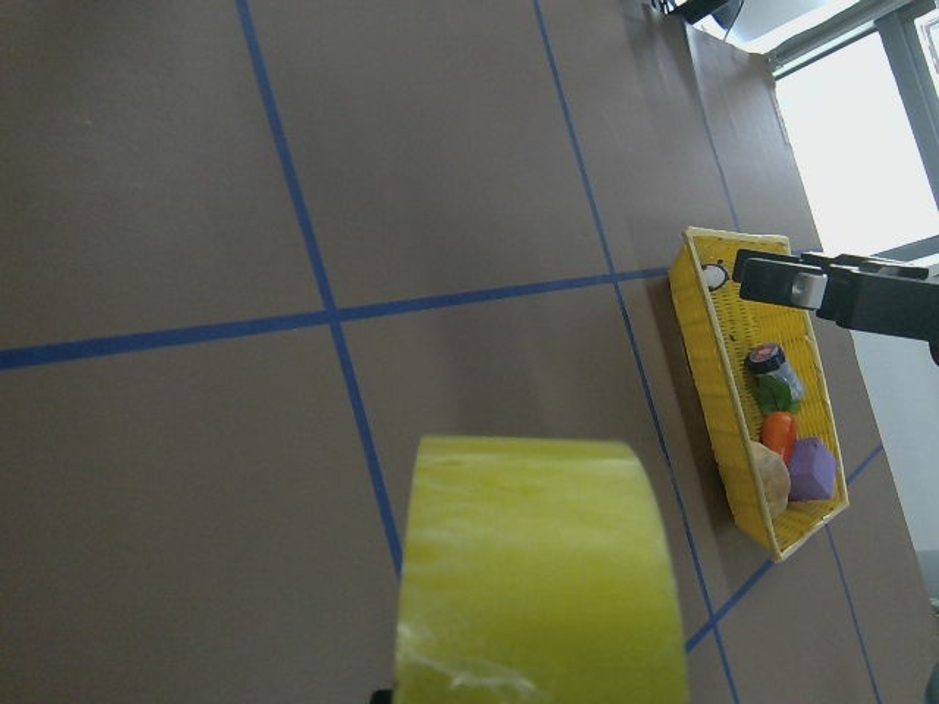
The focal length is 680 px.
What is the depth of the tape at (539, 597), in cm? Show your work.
True span ~ 4.8 cm
Opposite edges: (404, 570), (671, 570)
Span in pixels = 671 - 404 = 267 px
Distance from the camera = focal length * true span / span in pixels = 680 * 4.8 / 267 = 12.2 cm
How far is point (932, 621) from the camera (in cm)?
130.5
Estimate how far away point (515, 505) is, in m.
0.131
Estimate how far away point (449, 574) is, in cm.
11.9
